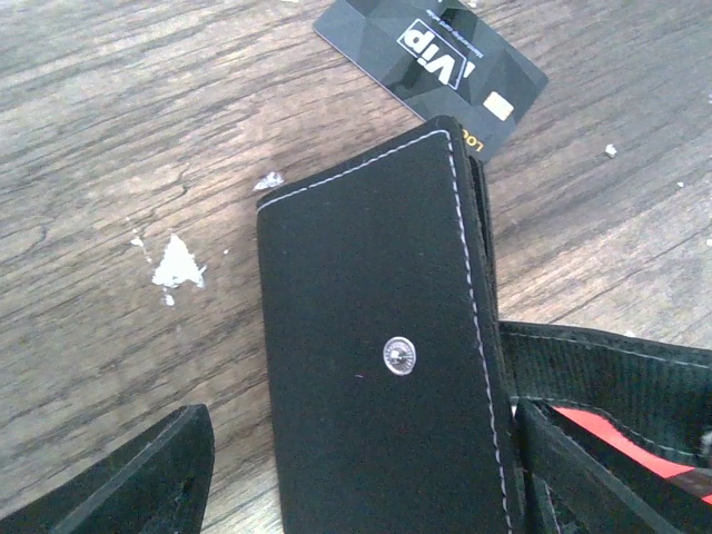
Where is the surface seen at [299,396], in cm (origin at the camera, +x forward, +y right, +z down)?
(12.1, -1.7, 3.5)

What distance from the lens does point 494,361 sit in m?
0.088

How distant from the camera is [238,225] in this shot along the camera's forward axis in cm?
14.9

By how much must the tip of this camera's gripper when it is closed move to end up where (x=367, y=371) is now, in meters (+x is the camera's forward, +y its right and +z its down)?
(0.011, 0.001, -0.010)

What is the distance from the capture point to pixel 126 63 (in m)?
0.150

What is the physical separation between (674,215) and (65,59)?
241 mm

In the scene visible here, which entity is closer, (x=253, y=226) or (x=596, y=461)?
(x=596, y=461)

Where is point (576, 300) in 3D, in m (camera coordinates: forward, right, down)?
(0.167, 0.084, 0.012)

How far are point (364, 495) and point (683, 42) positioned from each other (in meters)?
0.236

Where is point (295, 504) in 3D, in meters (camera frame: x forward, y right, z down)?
(0.122, -0.018, 0.066)

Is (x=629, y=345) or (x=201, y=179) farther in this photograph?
(x=201, y=179)

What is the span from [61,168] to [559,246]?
0.589 ft

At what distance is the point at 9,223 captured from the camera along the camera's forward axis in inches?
5.35

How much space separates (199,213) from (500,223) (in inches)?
4.31

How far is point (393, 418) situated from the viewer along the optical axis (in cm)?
10.1

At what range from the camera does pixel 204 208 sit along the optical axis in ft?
0.484

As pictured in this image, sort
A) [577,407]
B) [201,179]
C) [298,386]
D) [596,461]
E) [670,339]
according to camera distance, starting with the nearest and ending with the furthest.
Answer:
[596,461] → [577,407] → [298,386] → [201,179] → [670,339]

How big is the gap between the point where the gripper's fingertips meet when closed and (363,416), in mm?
11

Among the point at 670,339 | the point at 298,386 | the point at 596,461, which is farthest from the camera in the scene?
the point at 670,339

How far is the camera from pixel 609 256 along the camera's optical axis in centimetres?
17.3

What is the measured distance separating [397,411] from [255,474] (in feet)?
0.211

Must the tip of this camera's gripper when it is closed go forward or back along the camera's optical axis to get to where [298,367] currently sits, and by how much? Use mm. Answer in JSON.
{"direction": "forward", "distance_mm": 27}

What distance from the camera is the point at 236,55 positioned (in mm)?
158

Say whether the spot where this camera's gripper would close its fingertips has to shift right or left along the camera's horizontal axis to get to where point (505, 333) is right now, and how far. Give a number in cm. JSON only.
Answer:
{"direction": "right", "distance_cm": 3.1}

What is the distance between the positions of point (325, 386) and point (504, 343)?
0.158 feet

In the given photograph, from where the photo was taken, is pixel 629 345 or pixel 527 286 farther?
pixel 527 286

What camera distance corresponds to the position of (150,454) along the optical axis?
0.230 ft
